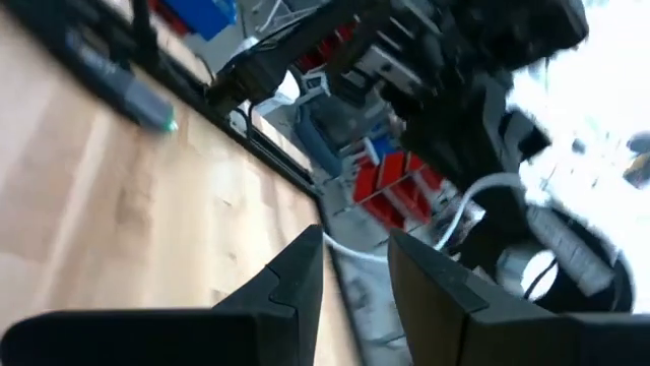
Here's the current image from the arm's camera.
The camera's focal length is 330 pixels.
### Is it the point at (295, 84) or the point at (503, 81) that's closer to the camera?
the point at (503, 81)

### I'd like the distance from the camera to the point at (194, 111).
around 0.579 meters

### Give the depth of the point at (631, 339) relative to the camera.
around 0.036 meters

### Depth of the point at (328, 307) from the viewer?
around 0.643 meters

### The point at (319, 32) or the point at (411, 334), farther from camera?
the point at (319, 32)

